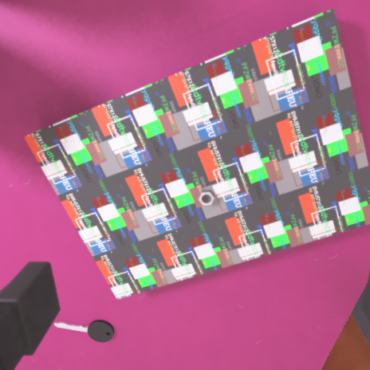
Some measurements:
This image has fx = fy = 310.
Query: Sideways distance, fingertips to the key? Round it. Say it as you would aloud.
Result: Left by eleven centimetres
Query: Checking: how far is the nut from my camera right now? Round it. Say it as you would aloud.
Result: Twenty-one centimetres
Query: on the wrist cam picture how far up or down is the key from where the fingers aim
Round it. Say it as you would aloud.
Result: Down by sixteen centimetres
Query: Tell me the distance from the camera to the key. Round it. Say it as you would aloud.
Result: Twenty-nine centimetres
